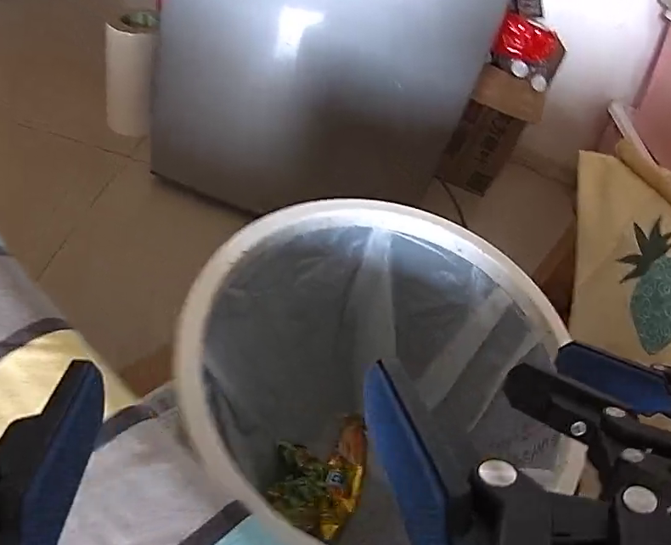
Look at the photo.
Q1. Give me the direct distance from the cardboard box at (494, 135) to the spot at pixel (235, 396).
1. 96.1 cm
2. 68.2 cm
A1. 1

Q2. Estimate the distance between the camera and the paper roll at (126, 75).
1. 176.4 cm
2. 91.3 cm
A2. 2

Q3. In this picture, how far from the camera is the spot at pixel (54, 356)?
1. 10.4 cm
2. 17.6 cm
A3. 2

Q4. distance from camera to the spot at pixel (439, 193)?
1. 67.3 cm
2. 117.6 cm
A4. 2

